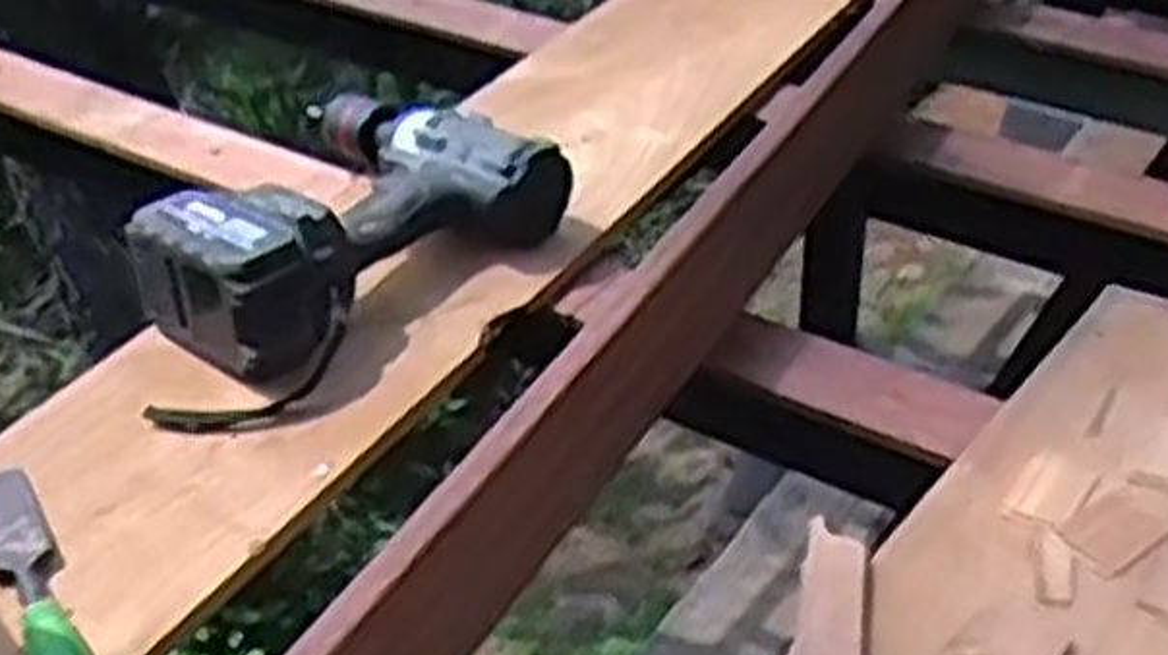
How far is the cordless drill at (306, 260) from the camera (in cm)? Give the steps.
Edges: (143, 413), (567, 158)
Real size ≈ 30.7 cm
Size in the image = sqrt((567 - 143)^2 + (413 - 158)^2) = 495 px
Focal length ≈ 1490 px
Depth = focal length * real size / size in the image = 1490 * 30.7 / 495 = 92.4 cm
